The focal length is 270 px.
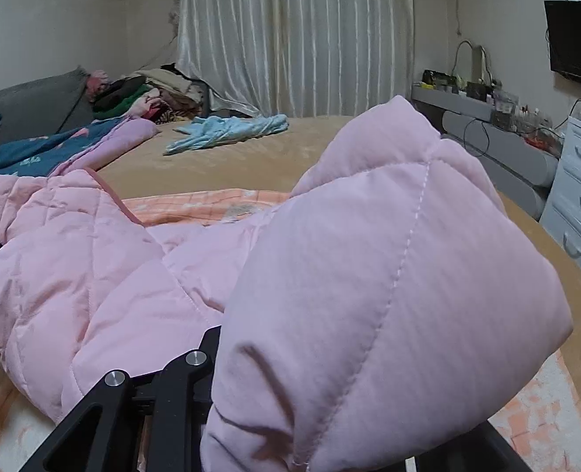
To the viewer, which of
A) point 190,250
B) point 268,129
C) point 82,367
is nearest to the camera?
point 82,367

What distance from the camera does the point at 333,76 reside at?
2172 mm

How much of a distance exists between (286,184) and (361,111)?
218.4 centimetres

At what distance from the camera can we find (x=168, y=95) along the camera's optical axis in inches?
68.44

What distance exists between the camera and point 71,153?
0.70m

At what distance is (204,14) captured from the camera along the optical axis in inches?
70.18

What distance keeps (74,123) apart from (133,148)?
0.91 m

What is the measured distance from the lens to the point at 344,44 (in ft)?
6.52

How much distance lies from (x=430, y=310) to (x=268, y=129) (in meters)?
1.11

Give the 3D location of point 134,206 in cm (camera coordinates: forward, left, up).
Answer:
(52.3, 34.2, 6.7)

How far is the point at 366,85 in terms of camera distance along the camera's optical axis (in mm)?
2199

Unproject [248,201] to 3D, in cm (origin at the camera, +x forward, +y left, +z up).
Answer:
(48.1, 7.6, 6.3)

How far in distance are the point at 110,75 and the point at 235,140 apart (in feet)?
6.82

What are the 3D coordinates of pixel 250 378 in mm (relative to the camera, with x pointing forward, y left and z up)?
(60, 10, -36)

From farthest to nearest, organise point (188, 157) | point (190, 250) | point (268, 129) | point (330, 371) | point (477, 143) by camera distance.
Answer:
point (477, 143)
point (268, 129)
point (188, 157)
point (190, 250)
point (330, 371)

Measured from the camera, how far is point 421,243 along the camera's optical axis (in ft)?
0.18

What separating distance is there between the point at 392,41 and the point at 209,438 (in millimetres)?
2833

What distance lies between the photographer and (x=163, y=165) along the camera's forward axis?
77.2cm

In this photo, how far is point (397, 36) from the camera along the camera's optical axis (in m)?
1.88

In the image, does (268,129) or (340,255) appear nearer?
(340,255)

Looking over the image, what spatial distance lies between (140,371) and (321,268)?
0.286ft

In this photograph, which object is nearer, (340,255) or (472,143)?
(340,255)

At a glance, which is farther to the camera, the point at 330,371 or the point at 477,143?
the point at 477,143
